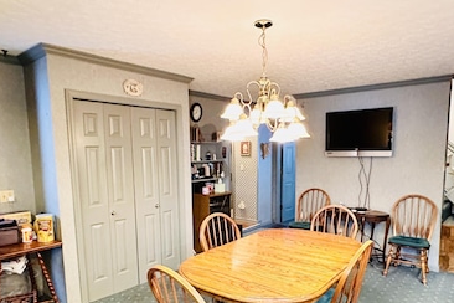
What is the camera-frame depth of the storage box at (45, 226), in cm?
303.1
